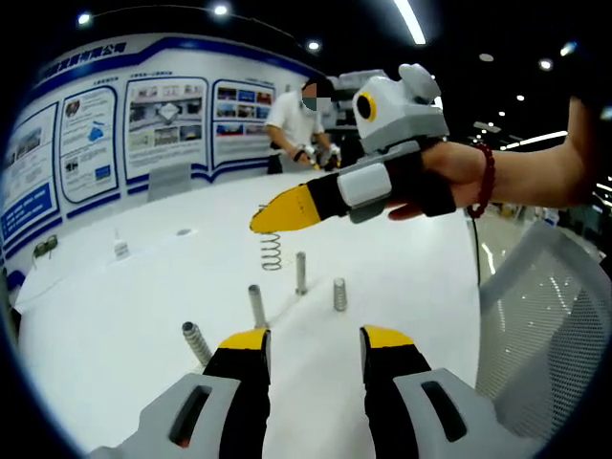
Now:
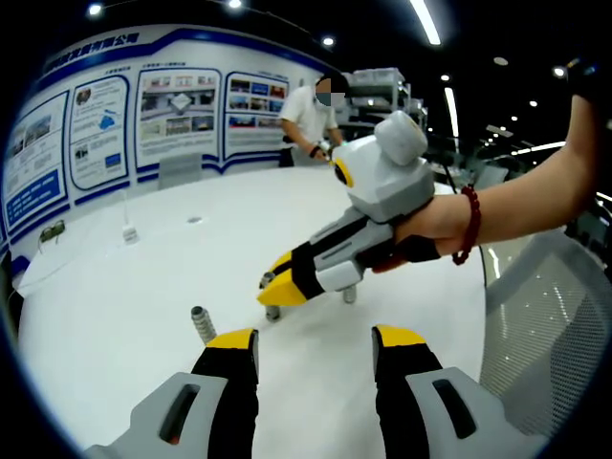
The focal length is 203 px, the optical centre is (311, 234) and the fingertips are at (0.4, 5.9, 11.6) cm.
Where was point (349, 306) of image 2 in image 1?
[340, 314]
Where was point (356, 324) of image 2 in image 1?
[347, 331]
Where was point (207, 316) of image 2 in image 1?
[197, 331]
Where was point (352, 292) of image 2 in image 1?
[343, 299]
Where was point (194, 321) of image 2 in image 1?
[186, 337]
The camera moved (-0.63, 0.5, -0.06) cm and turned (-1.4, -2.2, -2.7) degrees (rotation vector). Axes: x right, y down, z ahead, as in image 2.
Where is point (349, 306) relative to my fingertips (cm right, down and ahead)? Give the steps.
In image 1: (340, 314)
Lens distortion: small
With the camera's turn undone = (340, 314) rotated by (1.4, 2.2, 2.7) degrees = (344, 310)
Disparity in x = 344 - 349 = -5 px, too small to triangulate
Depth by eye: about 23.0 cm
Right of the camera: about 4.6 cm
Down from the camera: about 8.7 cm
From the fingertips = (right, down, depth) - fingertips = (4.6, 8.7, 23.0) - (0.4, 5.9, 11.6) = (4.2, 2.8, 11.4) cm
Between the fingers? no
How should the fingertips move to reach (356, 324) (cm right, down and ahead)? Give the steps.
In image 1: (347, 331)
Lens distortion: small
With the camera's turn undone = (347, 331) rotated by (1.4, 2.2, 2.7) degrees = (350, 327)
Disparity in x = 350 - 356 = -6 px, too small to triangulate
Depth by eye: about 20.4 cm
Right of the camera: about 5.0 cm
Down from the camera: about 10.0 cm
From the fingertips = (right, down, depth) - fingertips = (5.0, 10.0, 20.4) - (0.4, 5.9, 11.6) = (4.6, 4.1, 8.8) cm
Between the fingers? no
